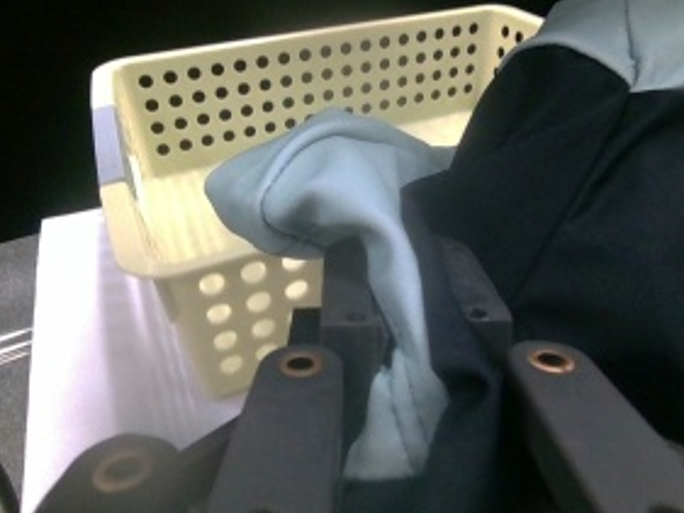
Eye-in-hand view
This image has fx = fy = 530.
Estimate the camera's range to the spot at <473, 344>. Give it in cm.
7.8 cm
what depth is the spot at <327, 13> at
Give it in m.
1.051 m
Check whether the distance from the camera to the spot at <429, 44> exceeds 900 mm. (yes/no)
no
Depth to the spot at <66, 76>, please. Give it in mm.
997 mm
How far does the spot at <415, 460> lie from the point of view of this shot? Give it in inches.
3.0 in
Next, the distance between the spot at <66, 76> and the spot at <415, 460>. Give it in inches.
44.4 in
